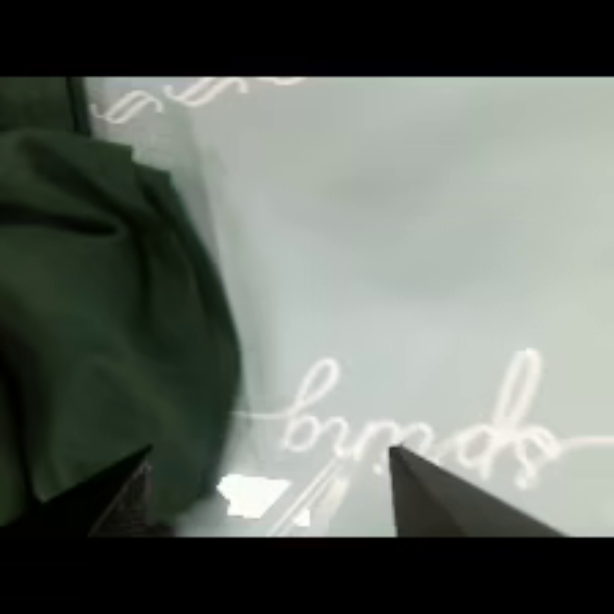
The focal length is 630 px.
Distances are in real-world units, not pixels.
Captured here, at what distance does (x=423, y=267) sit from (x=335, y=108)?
0.056 meters

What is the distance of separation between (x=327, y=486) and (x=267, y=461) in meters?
0.028

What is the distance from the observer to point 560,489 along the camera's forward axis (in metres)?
0.199

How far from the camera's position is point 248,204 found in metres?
0.221

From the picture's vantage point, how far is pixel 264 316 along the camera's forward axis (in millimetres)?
236

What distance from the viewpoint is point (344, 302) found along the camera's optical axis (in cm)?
21.7

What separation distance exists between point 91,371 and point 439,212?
14.6cm

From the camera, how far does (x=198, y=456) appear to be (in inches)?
10.31

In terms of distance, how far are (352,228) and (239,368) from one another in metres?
0.077

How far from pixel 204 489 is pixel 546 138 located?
197 mm

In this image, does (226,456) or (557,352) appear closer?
(557,352)

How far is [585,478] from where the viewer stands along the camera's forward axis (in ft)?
0.635

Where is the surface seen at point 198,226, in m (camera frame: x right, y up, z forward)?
(-0.025, 0.043, 0.235)

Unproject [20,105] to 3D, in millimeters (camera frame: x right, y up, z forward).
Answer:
(-93, 90, 239)

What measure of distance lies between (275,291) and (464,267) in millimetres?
69

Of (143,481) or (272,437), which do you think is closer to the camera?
(143,481)

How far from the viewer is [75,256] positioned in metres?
0.246

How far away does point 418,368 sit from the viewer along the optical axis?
21.0 centimetres

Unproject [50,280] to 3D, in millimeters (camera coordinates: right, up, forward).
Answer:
(-85, 24, 246)

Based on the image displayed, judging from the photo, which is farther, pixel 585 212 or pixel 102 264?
pixel 102 264

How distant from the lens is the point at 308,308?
0.225 meters
